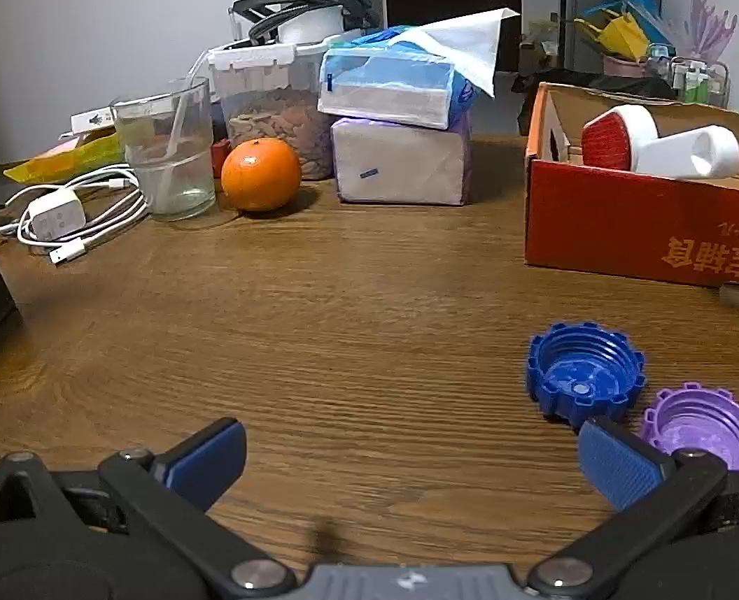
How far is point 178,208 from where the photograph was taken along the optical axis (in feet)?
1.365

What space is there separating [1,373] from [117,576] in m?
0.297

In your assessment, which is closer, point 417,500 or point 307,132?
point 417,500

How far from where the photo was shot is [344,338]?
0.277 metres

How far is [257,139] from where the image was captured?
407mm

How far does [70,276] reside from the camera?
0.362 m

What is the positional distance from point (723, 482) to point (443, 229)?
0.989ft

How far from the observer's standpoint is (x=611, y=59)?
2.245 metres

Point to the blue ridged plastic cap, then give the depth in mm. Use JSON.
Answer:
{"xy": [584, 376], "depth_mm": 229}

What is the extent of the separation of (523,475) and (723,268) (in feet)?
0.639

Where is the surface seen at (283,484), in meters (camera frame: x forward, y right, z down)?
(0.203, -0.036, 0.075)

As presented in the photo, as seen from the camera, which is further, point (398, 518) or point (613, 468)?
point (398, 518)

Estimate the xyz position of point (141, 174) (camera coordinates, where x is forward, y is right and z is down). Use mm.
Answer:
(398, -190, -103)

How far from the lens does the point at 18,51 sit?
8.732 feet

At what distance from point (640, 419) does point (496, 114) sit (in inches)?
127.47

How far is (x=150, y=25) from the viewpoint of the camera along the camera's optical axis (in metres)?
2.451

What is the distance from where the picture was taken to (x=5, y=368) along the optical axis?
0.903 ft

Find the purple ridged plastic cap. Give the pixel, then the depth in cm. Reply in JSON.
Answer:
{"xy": [704, 427], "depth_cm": 18.7}

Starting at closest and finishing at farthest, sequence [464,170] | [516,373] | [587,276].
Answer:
[516,373] < [587,276] < [464,170]
